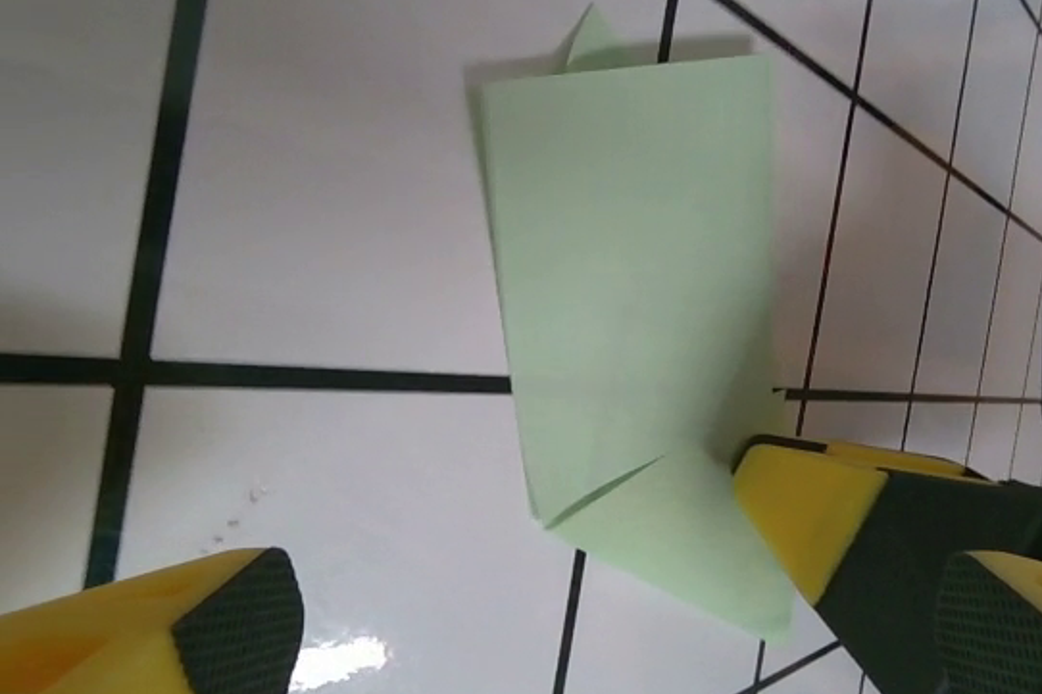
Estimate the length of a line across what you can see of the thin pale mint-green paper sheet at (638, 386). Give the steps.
Actual size ≈ 13.2 cm
Edge pixels: (623, 55), (647, 581)
Size in pixels = √((647 − 623)² + (581 − 55)²) = 527 px
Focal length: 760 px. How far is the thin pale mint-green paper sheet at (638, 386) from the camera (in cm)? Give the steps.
Depth = focal length × actual size / size in pixels = 760 × 13.2 / 527 = 19.0 cm
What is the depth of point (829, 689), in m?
0.304
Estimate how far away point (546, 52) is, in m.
0.151
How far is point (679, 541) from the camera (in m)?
0.209
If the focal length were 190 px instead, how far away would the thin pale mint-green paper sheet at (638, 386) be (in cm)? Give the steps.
Depth = focal length × actual size / size in pixels = 190 × 13.2 / 527 = 4.8 cm
